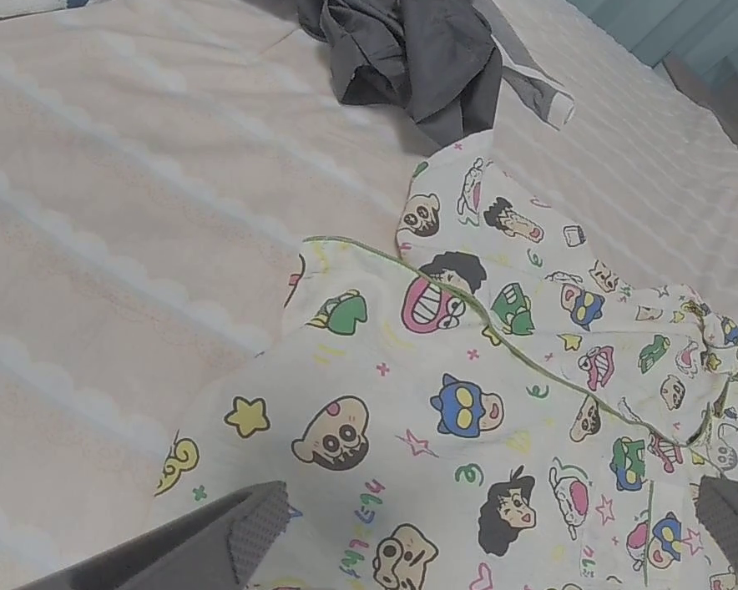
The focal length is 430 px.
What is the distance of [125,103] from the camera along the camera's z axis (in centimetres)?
30.5

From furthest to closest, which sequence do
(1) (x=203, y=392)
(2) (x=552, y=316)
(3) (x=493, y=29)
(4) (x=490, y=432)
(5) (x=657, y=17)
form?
(5) (x=657, y=17) → (3) (x=493, y=29) → (2) (x=552, y=316) → (4) (x=490, y=432) → (1) (x=203, y=392)

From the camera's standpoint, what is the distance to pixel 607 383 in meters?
0.349

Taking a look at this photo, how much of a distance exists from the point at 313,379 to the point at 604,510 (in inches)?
9.62

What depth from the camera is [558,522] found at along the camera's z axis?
0.267 metres

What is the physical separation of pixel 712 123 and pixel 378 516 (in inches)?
50.54

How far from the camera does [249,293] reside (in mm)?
283

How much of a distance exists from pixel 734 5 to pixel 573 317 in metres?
1.581

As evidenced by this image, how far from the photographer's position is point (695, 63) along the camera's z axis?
1199 millimetres

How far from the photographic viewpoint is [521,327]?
1.073 feet

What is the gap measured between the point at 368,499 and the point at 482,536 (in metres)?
0.079

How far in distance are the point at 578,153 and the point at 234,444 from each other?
1.815 feet

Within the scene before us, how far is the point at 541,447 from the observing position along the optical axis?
0.954 feet

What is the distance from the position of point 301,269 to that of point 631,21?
1.569 m

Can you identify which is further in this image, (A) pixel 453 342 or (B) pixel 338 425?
(A) pixel 453 342

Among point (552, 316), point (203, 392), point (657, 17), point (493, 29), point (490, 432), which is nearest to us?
point (203, 392)

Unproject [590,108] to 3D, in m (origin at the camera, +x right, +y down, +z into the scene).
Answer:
(0.373, -0.332, 0.646)

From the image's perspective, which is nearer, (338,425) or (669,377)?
(338,425)

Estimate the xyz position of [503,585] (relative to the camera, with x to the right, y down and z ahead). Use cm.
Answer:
(7.8, 19.4, 24.5)

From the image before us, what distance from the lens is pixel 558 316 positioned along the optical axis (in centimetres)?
35.7

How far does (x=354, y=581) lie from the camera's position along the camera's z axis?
223mm

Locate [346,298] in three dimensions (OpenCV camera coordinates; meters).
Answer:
(-0.016, 0.002, 0.305)

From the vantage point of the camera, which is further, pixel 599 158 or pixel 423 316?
pixel 599 158
